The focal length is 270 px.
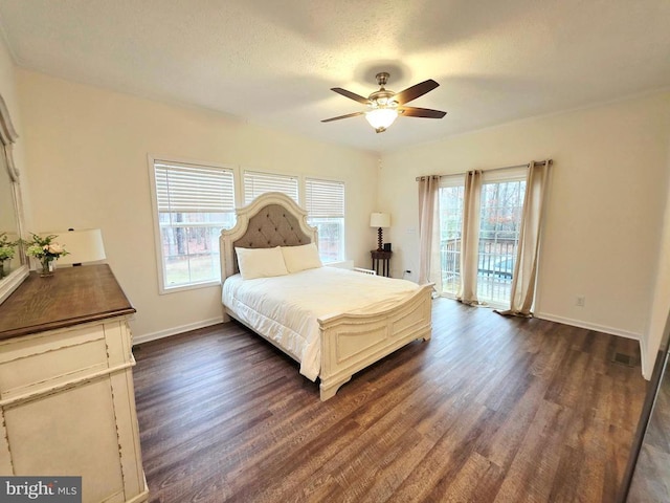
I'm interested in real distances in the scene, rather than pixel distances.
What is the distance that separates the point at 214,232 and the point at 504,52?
3.43 metres

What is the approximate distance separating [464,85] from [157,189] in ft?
11.0

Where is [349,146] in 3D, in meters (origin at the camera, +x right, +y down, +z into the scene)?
(0.25, -1.84, 4.78)

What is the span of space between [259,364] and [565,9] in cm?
342

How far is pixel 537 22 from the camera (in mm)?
1756

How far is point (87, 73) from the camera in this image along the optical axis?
239 cm

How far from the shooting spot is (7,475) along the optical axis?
3.22 ft

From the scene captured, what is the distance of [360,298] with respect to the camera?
2533mm

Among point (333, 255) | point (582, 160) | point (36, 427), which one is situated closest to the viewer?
point (36, 427)

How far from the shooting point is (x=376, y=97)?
2.28m

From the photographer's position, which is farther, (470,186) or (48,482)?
(470,186)

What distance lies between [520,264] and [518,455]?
8.99ft

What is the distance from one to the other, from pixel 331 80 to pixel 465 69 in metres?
1.16

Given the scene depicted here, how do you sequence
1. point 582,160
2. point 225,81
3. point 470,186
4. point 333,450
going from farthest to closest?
point 470,186 → point 582,160 → point 225,81 → point 333,450

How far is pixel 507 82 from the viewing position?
255 cm

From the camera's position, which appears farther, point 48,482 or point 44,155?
point 44,155

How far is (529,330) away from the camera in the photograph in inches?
129

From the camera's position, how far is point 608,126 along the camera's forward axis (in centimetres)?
305

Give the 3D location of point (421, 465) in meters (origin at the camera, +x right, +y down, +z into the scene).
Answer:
(0.48, 1.20, 1.53)

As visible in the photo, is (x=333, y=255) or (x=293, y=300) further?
(x=333, y=255)

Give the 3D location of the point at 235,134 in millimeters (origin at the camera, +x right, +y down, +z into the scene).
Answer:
(-1279, -1493, 3496)

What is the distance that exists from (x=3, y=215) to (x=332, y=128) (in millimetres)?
3312

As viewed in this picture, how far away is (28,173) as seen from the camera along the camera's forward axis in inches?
92.4
